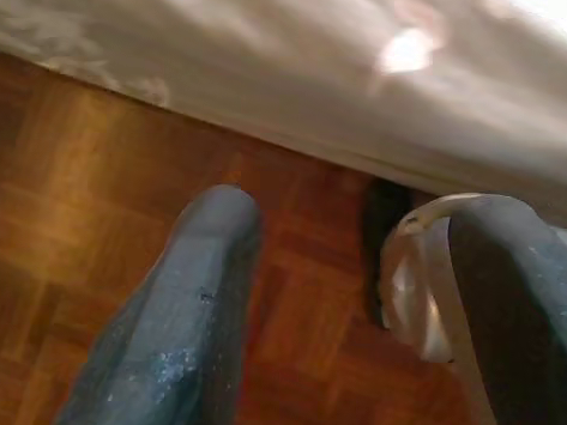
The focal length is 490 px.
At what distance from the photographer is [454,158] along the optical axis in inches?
10.24

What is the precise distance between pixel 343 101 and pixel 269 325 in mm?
513

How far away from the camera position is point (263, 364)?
0.721 meters

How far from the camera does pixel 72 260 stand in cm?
73.0

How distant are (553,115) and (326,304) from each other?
1.706 feet

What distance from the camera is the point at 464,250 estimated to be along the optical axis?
9.4 centimetres

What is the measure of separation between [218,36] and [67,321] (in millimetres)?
625

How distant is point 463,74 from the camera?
220 mm

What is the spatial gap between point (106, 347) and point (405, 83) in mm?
203

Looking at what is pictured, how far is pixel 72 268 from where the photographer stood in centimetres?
73.1

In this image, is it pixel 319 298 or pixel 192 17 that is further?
pixel 319 298

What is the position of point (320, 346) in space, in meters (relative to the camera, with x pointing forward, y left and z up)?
(0.710, -0.054, -0.195)

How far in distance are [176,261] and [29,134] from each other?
74.0 cm

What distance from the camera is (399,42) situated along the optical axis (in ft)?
0.726

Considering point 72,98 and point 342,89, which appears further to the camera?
point 72,98

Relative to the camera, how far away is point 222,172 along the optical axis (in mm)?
684

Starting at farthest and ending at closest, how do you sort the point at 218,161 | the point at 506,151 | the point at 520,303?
the point at 218,161 > the point at 506,151 > the point at 520,303

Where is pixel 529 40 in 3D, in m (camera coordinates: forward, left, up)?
(0.205, -0.110, 0.078)

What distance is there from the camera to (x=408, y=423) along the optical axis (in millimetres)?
711

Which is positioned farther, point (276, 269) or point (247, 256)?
point (276, 269)

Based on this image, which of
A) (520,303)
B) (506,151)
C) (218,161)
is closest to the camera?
(520,303)

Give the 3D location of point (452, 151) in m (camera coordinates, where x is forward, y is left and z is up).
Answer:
(0.254, -0.091, 0.033)

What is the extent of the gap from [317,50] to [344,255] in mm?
480
